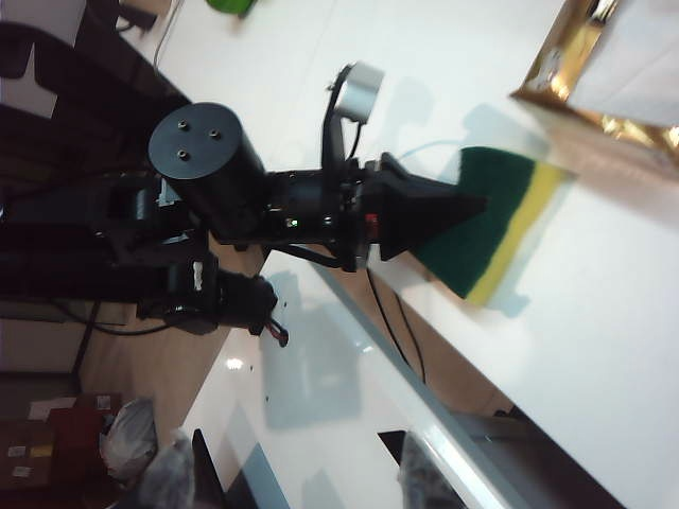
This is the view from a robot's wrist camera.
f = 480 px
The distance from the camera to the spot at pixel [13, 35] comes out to 4.2 ft.
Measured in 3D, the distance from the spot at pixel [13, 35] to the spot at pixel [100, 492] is 8.4 ft.
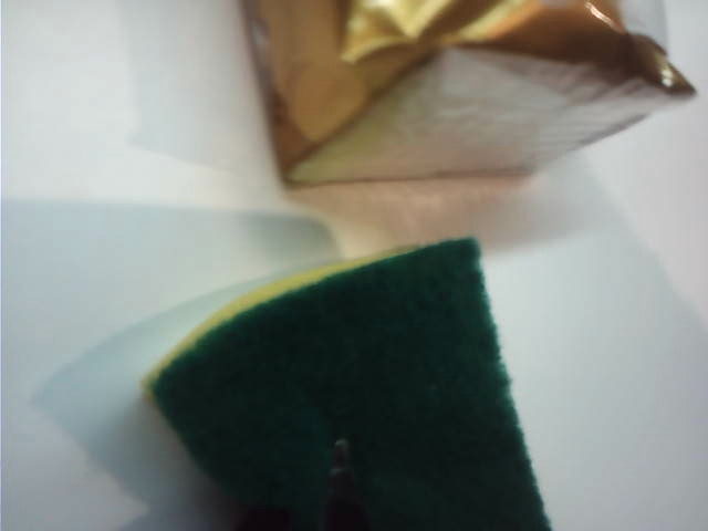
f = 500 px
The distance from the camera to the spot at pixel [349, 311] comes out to 0.3 ft.
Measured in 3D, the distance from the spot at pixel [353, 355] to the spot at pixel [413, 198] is 0.2 ft.
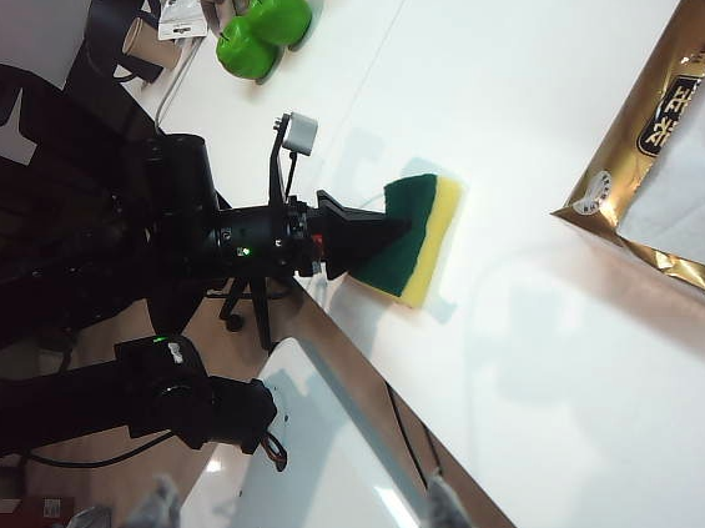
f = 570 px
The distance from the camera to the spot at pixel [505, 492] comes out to 1.1 ft.
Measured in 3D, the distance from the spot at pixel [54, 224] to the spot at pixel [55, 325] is 12.6 ft.
